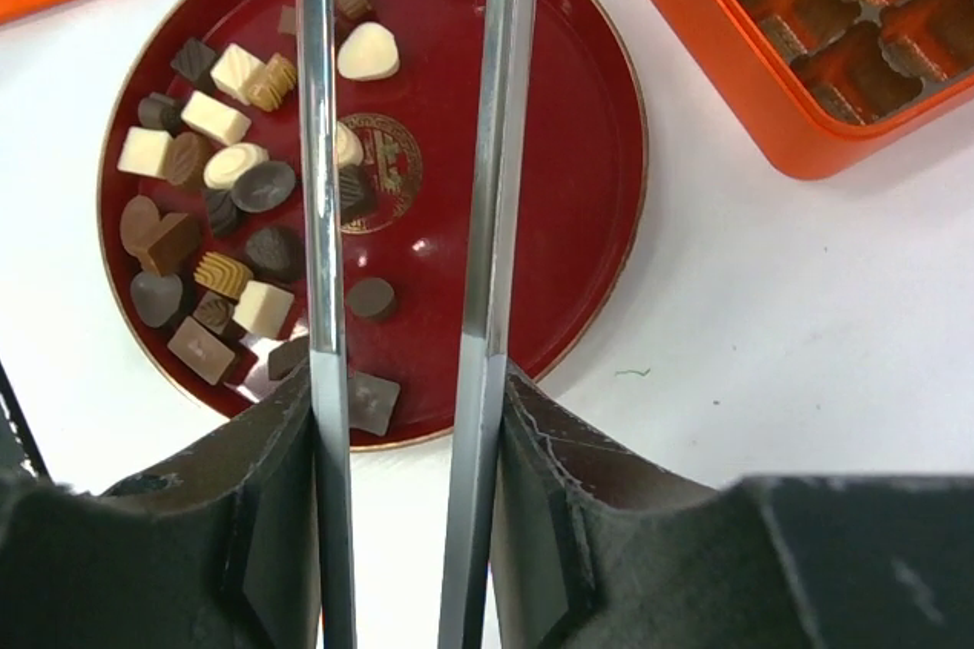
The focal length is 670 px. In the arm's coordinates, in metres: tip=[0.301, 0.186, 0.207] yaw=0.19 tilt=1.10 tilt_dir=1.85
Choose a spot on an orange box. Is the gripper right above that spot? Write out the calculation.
Orange box: at (848, 39)
Where the gripper would land: (406, 357)
Offset right in the picture ≈ 0.171 m
Offset up in the picture ≈ 0.151 m
Picture right, in the arm's axes = (cos(yaw), sin(yaw)) = (cos(0.19), sin(0.19)) = (0.982, 0.189)
Picture up, in the arm's axes = (-sin(yaw), cos(yaw)) = (-0.189, 0.982)
Move = offset right * picture right + offset up * picture up = 0.171 * (0.982, 0.189) + 0.151 * (-0.189, 0.982) = (0.139, 0.181) m
Goal = tip + move = (0.301, 0.186) + (0.139, 0.181) = (0.440, 0.367) m
Length of the move = sqrt(0.139^2 + 0.181^2) = 0.228 m
Lined up (within 0.02 m)? 0.228 >= 0.02, so no
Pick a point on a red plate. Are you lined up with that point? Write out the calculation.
Red plate: at (410, 112)
Where the gripper would land: (406, 357)
Offset right in the picture ≈ -0.037 m
Offset up in the picture ≈ 0.156 m
Picture right, in the arm's axes = (cos(yaw), sin(yaw)) = (cos(0.19), sin(0.19)) = (0.982, 0.189)
Picture up, in the arm's axes = (-sin(yaw), cos(yaw)) = (-0.189, 0.982)
Move = offset right * picture right + offset up * picture up = -0.037 * (0.982, 0.189) + 0.156 * (-0.189, 0.982) = (-0.066, 0.146) m
Goal = tip + move = (0.301, 0.186) + (-0.066, 0.146) = (0.235, 0.332) m
Length of the move = sqrt((-0.066)^2 + 0.146^2) = 0.160 m
Lined up (within 0.02 m)? 0.160 >= 0.02, so no
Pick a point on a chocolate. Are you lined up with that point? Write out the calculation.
Chocolate: at (207, 356)
Where the gripper would land: (406, 357)
Offset right in the picture ≈ -0.146 m
Offset up in the picture ≈ 0.021 m
Picture right, in the arm's axes = (cos(yaw), sin(yaw)) = (cos(0.19), sin(0.19)) = (0.982, 0.189)
Picture up, in the arm's axes = (-sin(yaw), cos(yaw)) = (-0.189, 0.982)
Move = offset right * picture right + offset up * picture up = -0.146 * (0.982, 0.189) + 0.021 * (-0.189, 0.982) = (-0.147, -0.007) m
Goal = tip + move = (0.301, 0.186) + (-0.147, -0.007) = (0.154, 0.179) m
Length of the move = sqrt((-0.147)^2 + (-0.007)^2) = 0.147 m
Lined up (within 0.02 m)? 0.147 >= 0.02, so no
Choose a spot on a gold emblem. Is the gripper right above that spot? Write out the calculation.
Gold emblem: at (391, 154)
Where the gripper would land: (406, 357)
Offset right in the picture ≈ -0.048 m
Offset up in the picture ≈ 0.131 m
Picture right, in the arm's axes = (cos(yaw), sin(yaw)) = (cos(0.19), sin(0.19)) = (0.982, 0.189)
Picture up, in the arm's axes = (-sin(yaw), cos(yaw)) = (-0.189, 0.982)
Move = offset right * picture right + offset up * picture up = -0.048 * (0.982, 0.189) + 0.131 * (-0.189, 0.982) = (-0.072, 0.120) m
Goal = tip + move = (0.301, 0.186) + (-0.072, 0.120) = (0.229, 0.306) m
Length of the move = sqrt((-0.072)^2 + 0.120^2) = 0.140 m
Lined up (within 0.02 m)? 0.140 >= 0.02, so no
